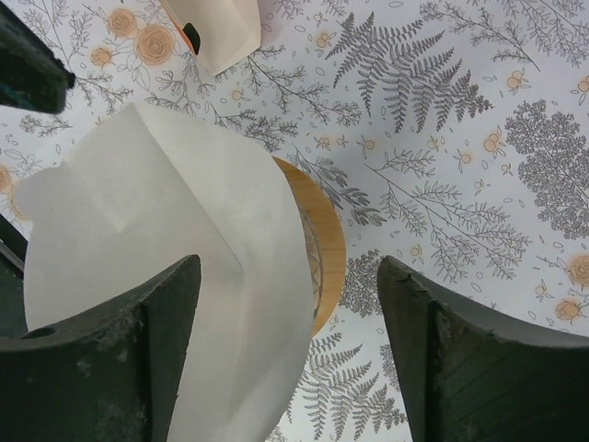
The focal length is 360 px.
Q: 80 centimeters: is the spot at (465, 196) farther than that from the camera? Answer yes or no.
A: no
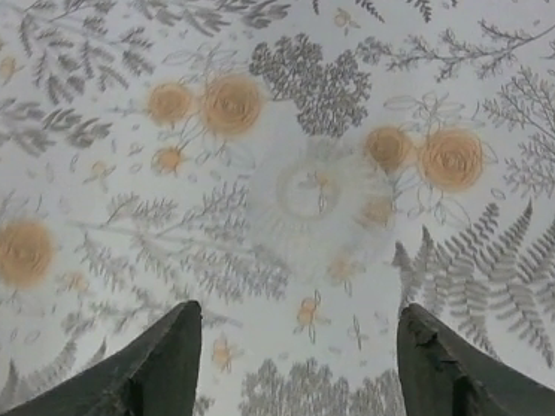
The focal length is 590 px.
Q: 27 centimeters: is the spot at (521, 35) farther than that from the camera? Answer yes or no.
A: yes
